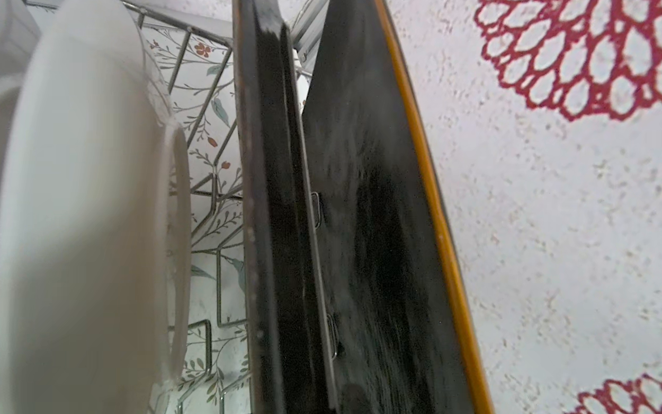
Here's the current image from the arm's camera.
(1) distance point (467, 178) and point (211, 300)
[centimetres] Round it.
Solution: 27
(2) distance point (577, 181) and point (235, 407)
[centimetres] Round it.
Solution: 32
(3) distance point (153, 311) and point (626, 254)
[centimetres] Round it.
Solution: 34
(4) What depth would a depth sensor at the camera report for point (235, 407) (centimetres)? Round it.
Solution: 25
